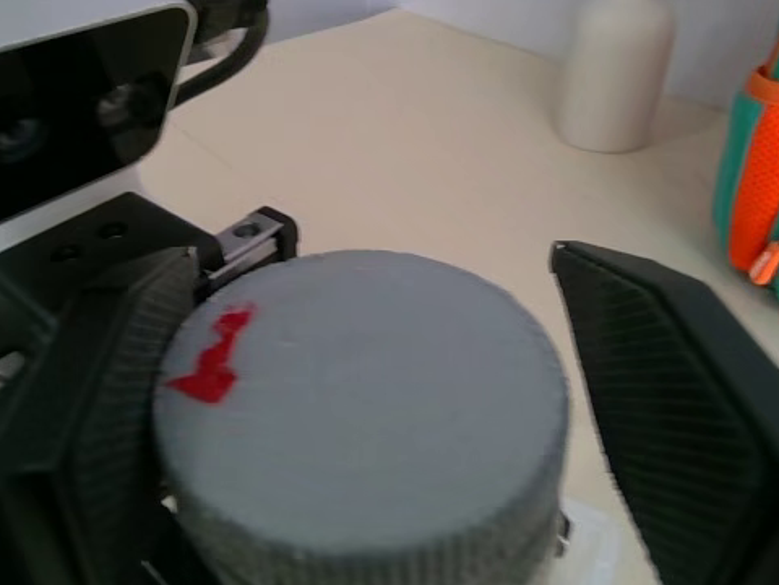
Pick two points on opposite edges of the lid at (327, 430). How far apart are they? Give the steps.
Physical size ≈ 4.6 cm
Edges: (154, 430), (568, 430)
Apparent size = 568 − 154 = 414 px
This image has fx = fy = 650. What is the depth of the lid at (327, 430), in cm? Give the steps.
Depth = focal length × physical size / apparent size = 650 × 4.6 / 414 = 7.2 cm
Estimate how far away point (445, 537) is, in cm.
6.0
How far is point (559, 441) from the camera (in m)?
0.068
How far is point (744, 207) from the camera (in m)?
0.360
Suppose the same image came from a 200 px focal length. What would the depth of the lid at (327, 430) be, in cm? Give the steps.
Depth = focal length × physical size / apparent size = 200 × 4.6 / 414 = 2.2 cm
